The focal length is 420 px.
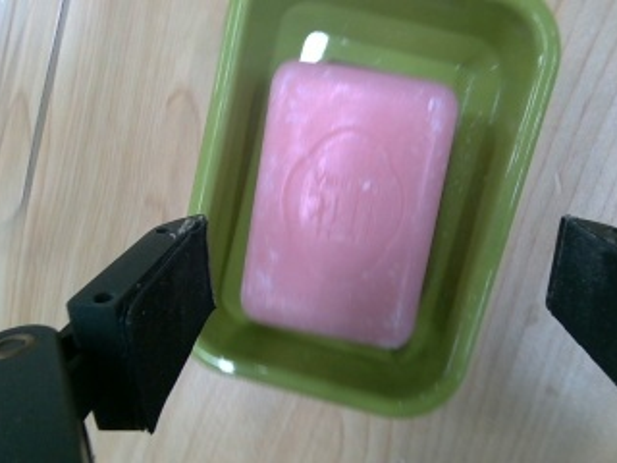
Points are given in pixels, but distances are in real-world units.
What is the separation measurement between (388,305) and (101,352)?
0.235ft

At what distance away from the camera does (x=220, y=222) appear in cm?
13.3

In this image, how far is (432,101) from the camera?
0.104 m

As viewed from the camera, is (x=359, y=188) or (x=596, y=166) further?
(x=596, y=166)

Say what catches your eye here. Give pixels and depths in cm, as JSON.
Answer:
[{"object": "dish", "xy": [517, 145], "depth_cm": 11.2}]

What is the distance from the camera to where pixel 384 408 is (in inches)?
4.84

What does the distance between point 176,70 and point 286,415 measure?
5.51 inches

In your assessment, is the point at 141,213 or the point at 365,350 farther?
the point at 141,213

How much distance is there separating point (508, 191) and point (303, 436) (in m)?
0.123

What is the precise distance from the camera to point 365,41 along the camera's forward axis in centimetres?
13.2

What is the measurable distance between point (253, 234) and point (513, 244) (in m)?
0.094

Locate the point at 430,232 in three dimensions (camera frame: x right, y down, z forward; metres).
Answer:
(0.033, 0.000, 0.112)

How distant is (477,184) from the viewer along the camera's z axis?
124mm

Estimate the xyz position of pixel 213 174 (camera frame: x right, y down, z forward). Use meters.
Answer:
(-0.028, -0.017, 0.124)

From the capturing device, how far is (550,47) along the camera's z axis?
4.21 inches

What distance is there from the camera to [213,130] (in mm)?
122

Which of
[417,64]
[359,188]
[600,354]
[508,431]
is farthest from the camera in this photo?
[508,431]

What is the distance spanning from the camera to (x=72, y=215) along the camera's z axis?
173 millimetres
